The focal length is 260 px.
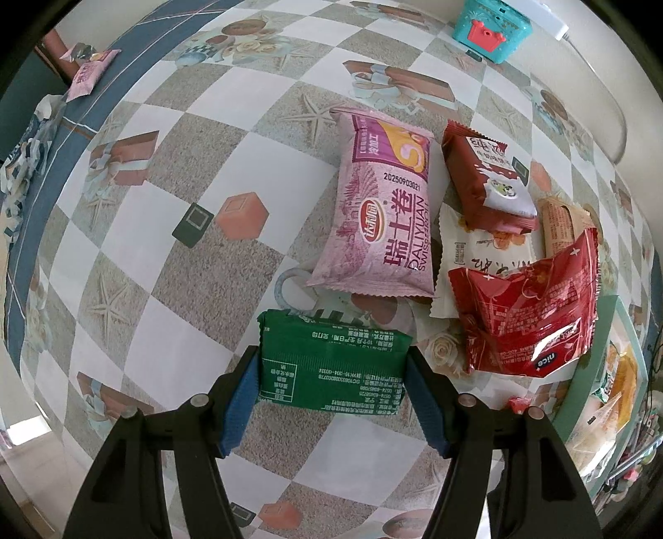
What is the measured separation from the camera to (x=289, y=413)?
0.421 ft

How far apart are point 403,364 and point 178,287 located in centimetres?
12.8

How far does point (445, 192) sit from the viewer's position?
14.3 centimetres

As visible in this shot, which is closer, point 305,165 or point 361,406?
point 361,406

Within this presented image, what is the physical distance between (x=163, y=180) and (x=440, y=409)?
194mm

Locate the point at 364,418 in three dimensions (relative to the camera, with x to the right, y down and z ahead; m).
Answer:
(0.020, 0.076, 0.130)

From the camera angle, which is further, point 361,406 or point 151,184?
point 151,184

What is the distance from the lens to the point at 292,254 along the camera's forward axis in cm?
13.5

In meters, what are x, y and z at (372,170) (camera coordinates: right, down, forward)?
(0.019, -0.050, 0.103)

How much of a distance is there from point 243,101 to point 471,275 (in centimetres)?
18.5

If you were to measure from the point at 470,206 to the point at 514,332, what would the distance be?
0.07 metres

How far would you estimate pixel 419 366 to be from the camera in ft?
0.31

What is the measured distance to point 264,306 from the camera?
132 mm

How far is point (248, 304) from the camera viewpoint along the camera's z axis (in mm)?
132

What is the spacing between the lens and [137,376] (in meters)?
0.12

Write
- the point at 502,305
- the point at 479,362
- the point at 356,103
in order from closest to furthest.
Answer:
the point at 502,305
the point at 479,362
the point at 356,103

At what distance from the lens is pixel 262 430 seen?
0.13 metres

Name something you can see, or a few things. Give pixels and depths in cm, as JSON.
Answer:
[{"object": "flat green snack packet", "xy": [332, 365], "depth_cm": 10.7}]
